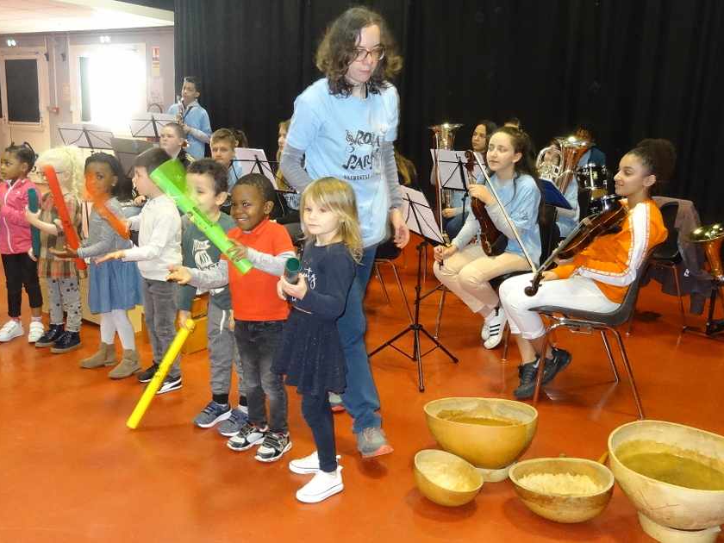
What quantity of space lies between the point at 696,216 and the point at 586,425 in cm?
253

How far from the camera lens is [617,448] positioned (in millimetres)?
2645

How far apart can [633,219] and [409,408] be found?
4.69 ft

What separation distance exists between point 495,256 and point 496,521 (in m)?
1.99

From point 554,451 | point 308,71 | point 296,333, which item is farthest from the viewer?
point 308,71

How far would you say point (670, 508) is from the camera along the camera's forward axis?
236 centimetres

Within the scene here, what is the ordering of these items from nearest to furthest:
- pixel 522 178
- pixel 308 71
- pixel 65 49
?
pixel 522 178
pixel 308 71
pixel 65 49

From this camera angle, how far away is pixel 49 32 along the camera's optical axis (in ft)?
45.4

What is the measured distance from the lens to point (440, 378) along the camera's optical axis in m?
4.08

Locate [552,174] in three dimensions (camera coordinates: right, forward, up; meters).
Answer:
(1.51, 5.67, 0.77)

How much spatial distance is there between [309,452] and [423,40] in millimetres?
7457

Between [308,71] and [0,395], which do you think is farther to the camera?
[308,71]

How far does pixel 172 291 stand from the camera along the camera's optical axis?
3518mm

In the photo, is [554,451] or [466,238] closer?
[554,451]

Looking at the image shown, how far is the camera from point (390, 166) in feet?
10.1

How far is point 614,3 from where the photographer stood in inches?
315

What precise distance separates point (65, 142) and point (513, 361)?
4.98 metres

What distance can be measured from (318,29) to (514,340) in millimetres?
6849

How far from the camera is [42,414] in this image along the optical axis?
10.9 ft

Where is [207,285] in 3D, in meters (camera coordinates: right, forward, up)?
(-0.67, 2.96, -0.06)

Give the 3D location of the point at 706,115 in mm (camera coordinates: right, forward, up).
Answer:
(3661, 7714, 1662)

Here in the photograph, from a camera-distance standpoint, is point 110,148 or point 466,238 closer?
point 466,238

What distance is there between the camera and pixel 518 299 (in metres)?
3.62
